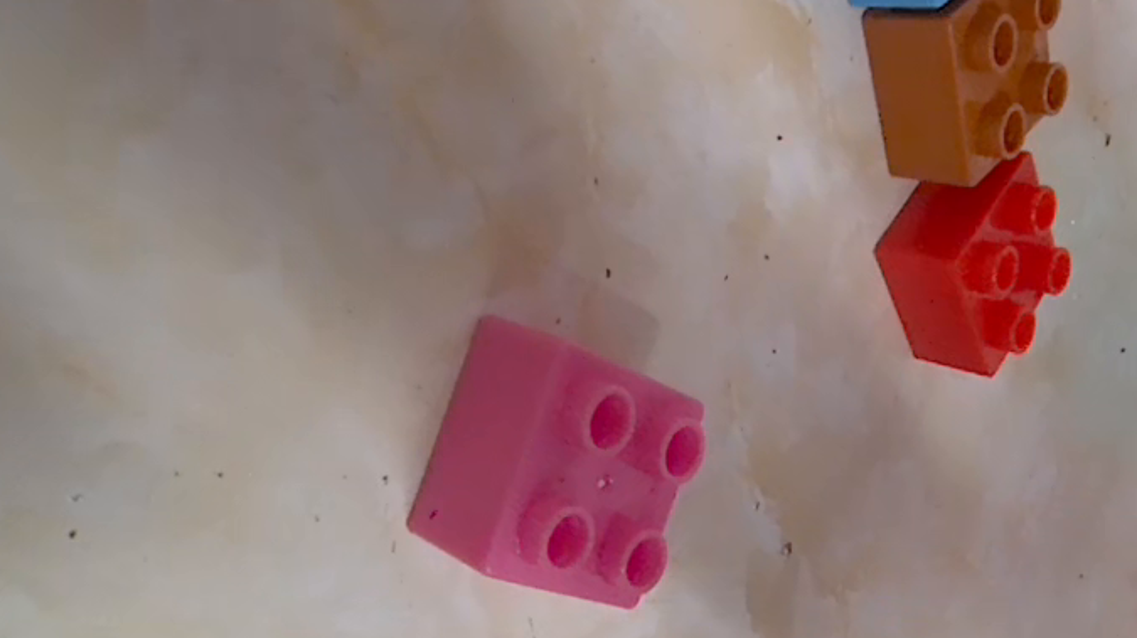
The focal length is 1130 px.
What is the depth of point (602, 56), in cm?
16.3
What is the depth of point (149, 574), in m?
0.13
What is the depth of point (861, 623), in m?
0.25
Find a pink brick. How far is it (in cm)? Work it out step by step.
Pixel: (563, 463)
Opposite edges: (442, 429), (671, 508)
Size in the image = √((671 − 442)² + (508 − 429)²) = 242 px
Real size ≈ 3.5 cm
Depth = focal length × real size ÷ size in the image = 1130 × 3.5 ÷ 242 = 16.3 cm
